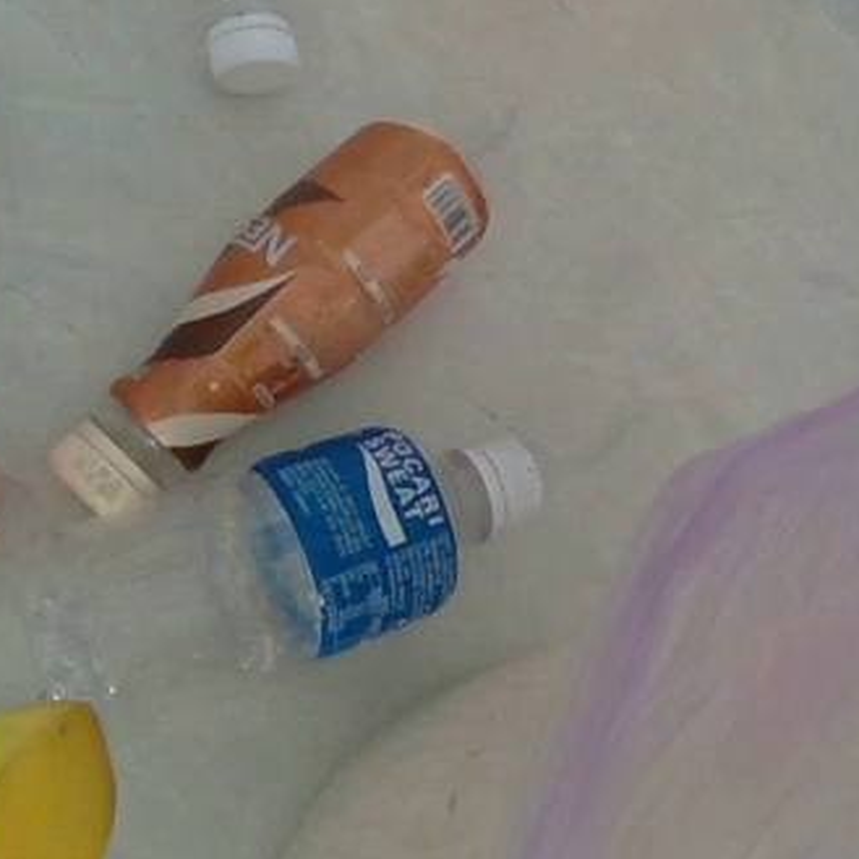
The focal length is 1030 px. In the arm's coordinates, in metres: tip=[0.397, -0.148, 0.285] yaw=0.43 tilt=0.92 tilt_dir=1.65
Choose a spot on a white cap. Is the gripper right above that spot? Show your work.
White cap: pixel (254, 50)
Spot straight below the gripper: (182, 780)
Error right in the image: about -0.009 m (measured in the arm's xy plane; from this camera angle, the point appears right of the landing spot)
Error up in the image: about 0.249 m
Image right, in the arm's axes = (cos(yaw), sin(yaw)) = (cos(0.43), sin(0.43)) = (0.909, 0.417)
Image up, in the arm's axes = (-sin(yaw), cos(yaw)) = (-0.417, 0.909)
Move = error right * image right + error up * image up = -0.009 * (0.909, 0.417) + 0.249 * (-0.417, 0.909) = (-0.112, 0.223) m
Goal = tip + move = (0.397, -0.148) + (-0.112, 0.223) = (0.285, 0.075) m
Distance to move = sqrt((-0.112)^2 + 0.223^2) = 0.250 m
Lined up (within 0.02 m)? 0.250 >= 0.02, so no
